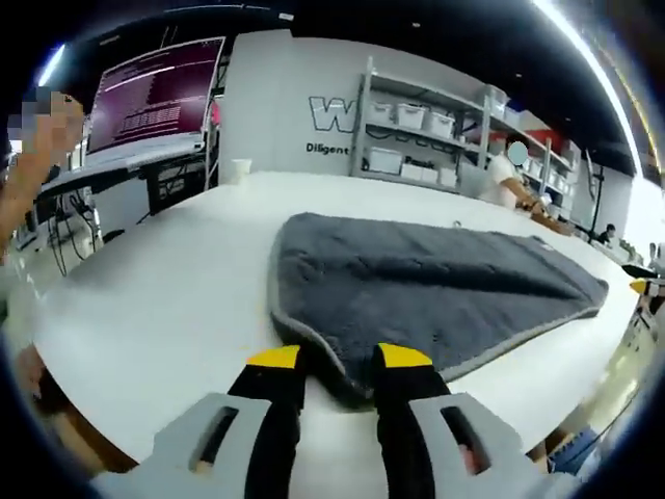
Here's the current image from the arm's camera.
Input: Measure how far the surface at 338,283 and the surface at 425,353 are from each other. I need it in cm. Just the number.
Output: 9.7
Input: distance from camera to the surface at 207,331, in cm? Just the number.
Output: 12.9
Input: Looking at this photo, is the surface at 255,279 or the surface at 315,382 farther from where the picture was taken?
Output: surface at 255,279
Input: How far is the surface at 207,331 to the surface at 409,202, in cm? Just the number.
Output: 65.8
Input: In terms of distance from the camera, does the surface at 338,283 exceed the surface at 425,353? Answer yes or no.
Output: Yes
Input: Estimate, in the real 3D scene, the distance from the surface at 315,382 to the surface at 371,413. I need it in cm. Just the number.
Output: 3.6
